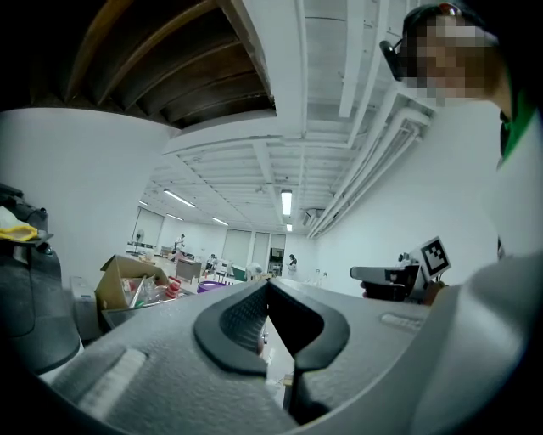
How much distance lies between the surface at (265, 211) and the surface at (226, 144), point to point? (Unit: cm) 311.6 centimetres
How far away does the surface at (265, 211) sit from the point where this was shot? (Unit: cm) 439.4 centimetres
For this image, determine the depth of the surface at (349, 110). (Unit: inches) 29.7 inches
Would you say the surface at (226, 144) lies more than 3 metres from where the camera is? Nope
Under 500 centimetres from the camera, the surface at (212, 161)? Yep
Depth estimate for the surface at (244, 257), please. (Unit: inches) 189.0 inches
